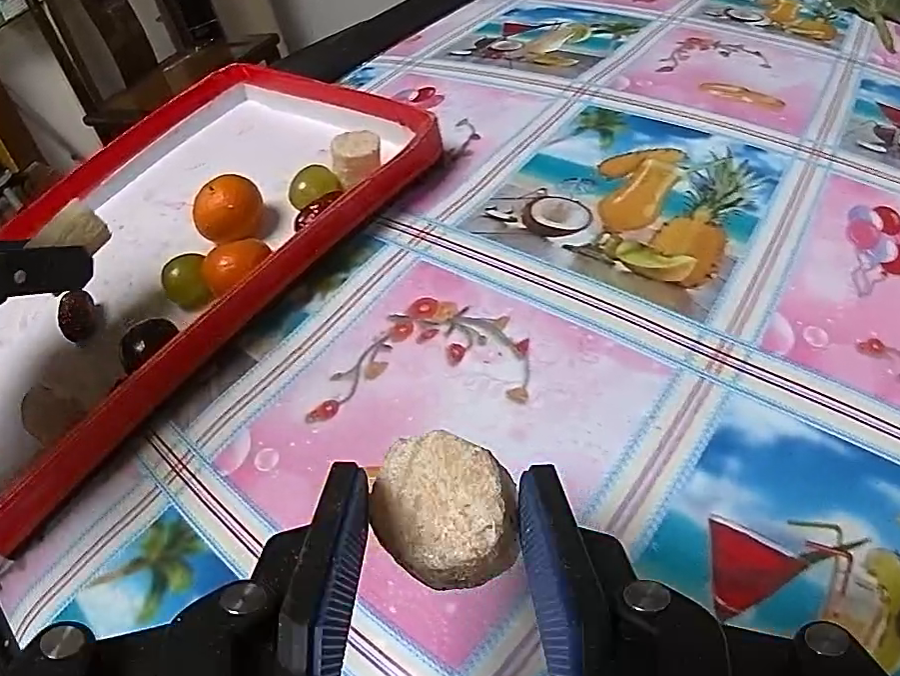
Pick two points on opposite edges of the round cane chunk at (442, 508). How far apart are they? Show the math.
Physical size ≈ 3.4 cm
Edges: (441, 430), (444, 590)
Apparent size = sqrt((444 - 441)^2 + (590 - 430)^2) = 160 px
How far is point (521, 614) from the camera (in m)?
0.163
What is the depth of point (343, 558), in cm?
9.4
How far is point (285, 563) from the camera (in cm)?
8.9
